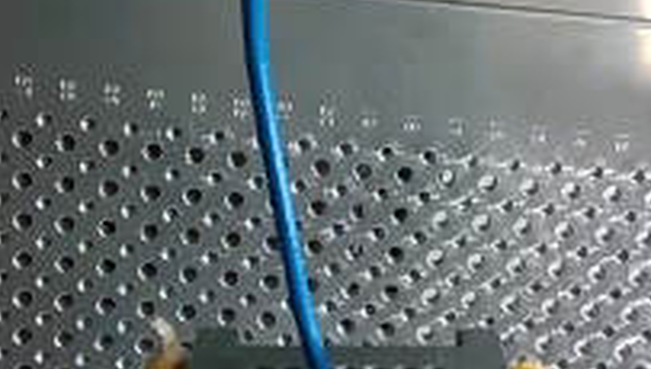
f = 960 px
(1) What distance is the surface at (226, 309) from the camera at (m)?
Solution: Maybe 0.479m.
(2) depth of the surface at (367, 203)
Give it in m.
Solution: 0.461m from the camera.
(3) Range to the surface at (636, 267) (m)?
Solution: Maybe 0.469m.
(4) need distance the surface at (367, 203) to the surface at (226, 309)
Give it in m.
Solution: Straight line: 0.089m.
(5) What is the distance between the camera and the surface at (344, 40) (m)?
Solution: 0.442m from the camera.
